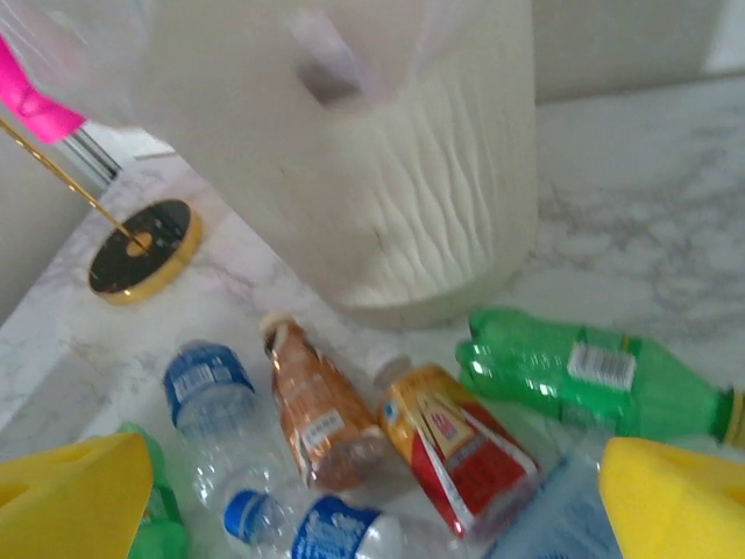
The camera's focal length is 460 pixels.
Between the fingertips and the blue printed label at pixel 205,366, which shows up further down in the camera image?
The fingertips.
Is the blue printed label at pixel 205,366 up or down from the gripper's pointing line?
down
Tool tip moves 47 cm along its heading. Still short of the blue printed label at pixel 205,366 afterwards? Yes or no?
No.
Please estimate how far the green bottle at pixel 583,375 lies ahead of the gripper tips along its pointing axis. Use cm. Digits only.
13.4
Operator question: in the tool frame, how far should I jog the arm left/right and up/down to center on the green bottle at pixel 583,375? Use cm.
right 11.2; down 7.6
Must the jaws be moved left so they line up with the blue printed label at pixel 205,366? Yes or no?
Yes.
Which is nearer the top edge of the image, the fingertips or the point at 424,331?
The point at 424,331.
